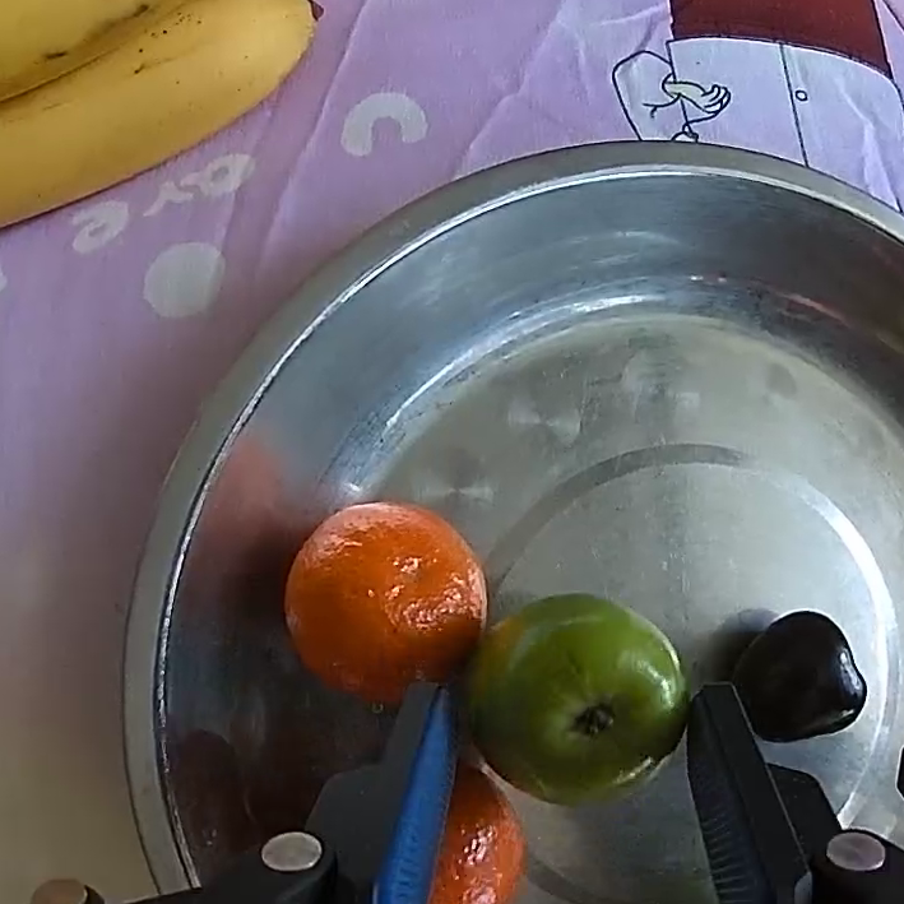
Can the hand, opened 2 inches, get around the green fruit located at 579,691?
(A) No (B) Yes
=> B
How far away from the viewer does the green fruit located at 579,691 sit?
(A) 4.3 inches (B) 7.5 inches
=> A
